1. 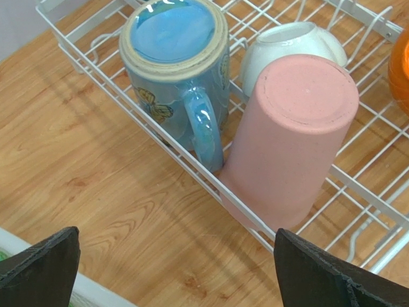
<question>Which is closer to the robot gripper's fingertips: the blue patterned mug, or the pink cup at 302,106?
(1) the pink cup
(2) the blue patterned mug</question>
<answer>1</answer>
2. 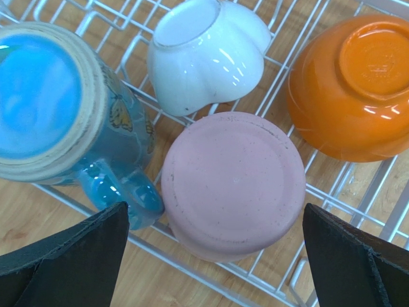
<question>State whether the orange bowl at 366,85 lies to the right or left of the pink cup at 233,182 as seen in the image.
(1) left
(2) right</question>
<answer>2</answer>
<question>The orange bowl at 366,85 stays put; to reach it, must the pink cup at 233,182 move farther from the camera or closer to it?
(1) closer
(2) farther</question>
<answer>2</answer>
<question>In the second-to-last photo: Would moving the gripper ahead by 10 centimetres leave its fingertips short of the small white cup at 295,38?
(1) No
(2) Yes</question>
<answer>2</answer>
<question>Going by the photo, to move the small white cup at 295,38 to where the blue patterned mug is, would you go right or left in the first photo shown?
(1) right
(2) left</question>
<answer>2</answer>
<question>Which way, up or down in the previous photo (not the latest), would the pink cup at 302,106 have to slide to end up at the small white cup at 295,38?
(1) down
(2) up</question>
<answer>2</answer>
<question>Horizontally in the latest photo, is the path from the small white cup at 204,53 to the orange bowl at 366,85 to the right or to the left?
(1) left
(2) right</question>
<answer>2</answer>
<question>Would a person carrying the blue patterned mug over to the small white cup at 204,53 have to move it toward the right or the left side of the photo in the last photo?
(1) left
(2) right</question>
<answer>2</answer>
